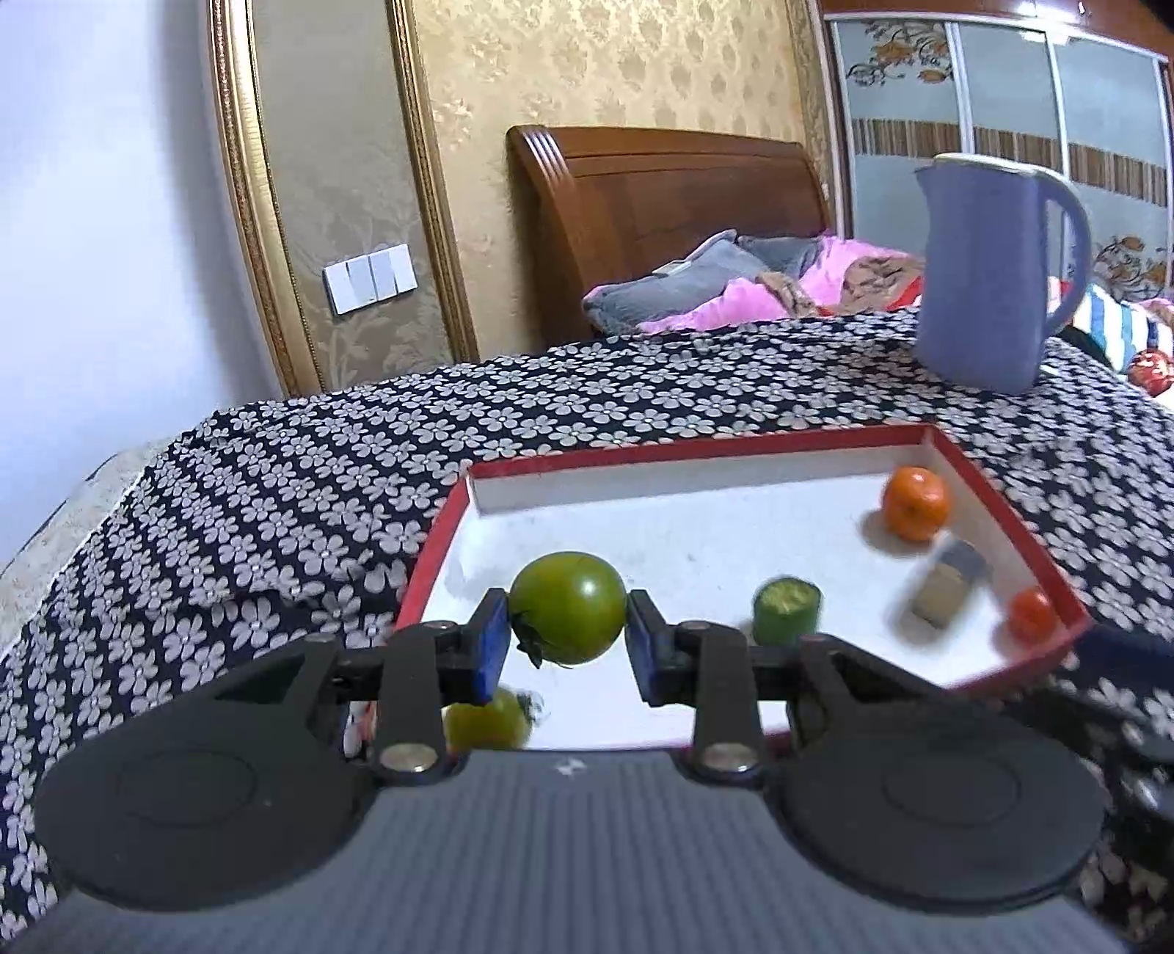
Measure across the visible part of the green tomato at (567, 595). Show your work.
Physical size: about 3.1 cm
Edges: (567, 551), (567, 667)
Size in pixels = 667 - 551 = 116 px
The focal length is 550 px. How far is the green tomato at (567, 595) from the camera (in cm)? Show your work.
Depth = focal length * physical size / size in pixels = 550 * 3.1 / 116 = 14.7 cm
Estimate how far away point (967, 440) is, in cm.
35.0
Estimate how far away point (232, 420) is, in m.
0.577
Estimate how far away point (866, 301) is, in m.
1.343
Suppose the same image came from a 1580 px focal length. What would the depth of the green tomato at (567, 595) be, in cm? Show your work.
Depth = focal length * physical size / size in pixels = 1580 * 3.1 / 116 = 42.2 cm
